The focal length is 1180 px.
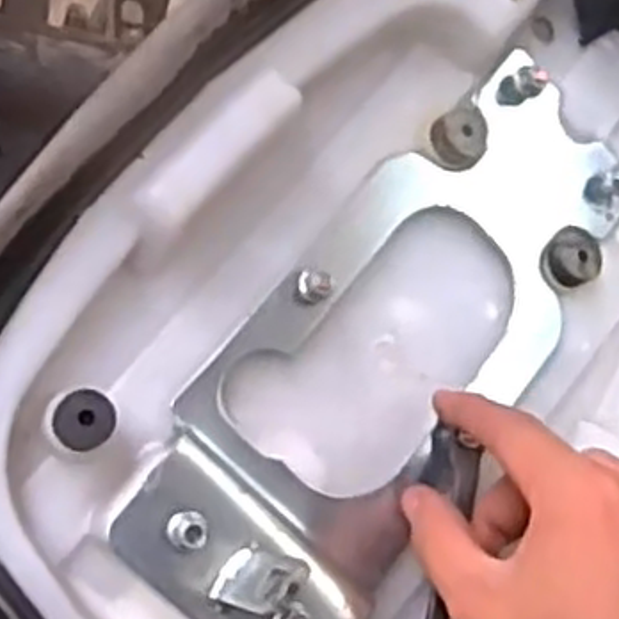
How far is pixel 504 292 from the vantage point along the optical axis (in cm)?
46.7

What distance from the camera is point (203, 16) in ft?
1.25

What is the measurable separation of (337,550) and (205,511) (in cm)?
7.0

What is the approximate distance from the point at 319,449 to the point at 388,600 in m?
0.06

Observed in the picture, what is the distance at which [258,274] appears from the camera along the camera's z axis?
1.417ft

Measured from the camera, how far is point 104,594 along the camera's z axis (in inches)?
15.84

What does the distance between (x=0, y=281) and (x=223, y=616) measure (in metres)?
0.13

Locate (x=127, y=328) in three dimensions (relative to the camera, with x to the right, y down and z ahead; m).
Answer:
(-0.064, 0.007, 0.412)

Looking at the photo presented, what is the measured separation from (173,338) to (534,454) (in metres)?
0.13

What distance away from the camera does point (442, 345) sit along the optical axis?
0.46m

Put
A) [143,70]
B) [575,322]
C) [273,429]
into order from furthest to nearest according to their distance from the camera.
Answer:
1. [575,322]
2. [273,429]
3. [143,70]

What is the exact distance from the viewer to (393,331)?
0.45 m

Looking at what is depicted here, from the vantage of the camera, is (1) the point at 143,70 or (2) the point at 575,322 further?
(2) the point at 575,322

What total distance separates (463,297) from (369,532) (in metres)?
0.10

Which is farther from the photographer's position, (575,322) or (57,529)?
(575,322)

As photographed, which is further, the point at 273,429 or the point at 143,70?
the point at 273,429

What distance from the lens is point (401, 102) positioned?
1.491ft

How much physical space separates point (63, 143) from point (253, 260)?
9.3 cm

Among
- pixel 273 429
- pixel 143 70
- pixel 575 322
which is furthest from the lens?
pixel 575 322

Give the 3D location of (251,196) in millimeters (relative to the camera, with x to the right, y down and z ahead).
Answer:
(-22, -41, 436)

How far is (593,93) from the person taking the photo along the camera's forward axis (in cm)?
49.5

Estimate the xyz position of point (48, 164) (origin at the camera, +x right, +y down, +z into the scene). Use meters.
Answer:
(-0.081, -0.045, 0.365)

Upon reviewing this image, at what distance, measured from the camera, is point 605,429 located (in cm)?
47.3
